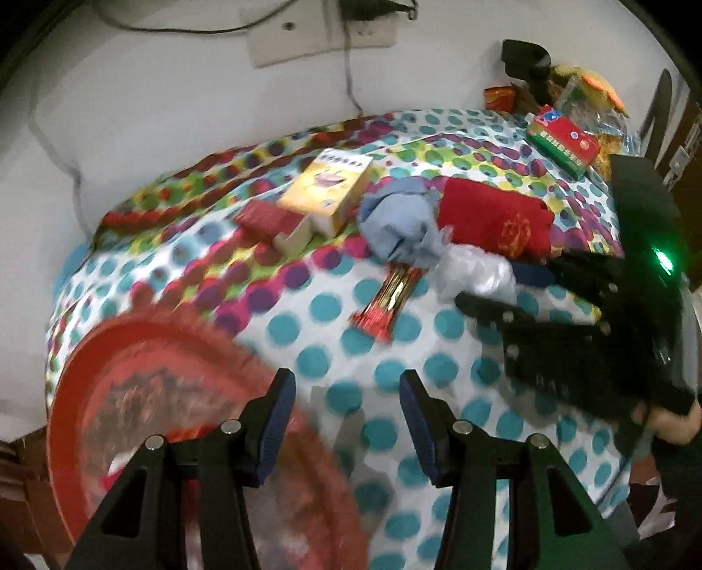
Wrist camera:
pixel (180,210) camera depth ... 0.27 m.
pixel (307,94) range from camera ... 0.25 m.
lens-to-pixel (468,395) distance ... 0.16 m.
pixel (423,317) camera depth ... 0.19 m.
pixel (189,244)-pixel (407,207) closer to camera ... Pixel (407,207).
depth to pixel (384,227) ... 0.17 m.
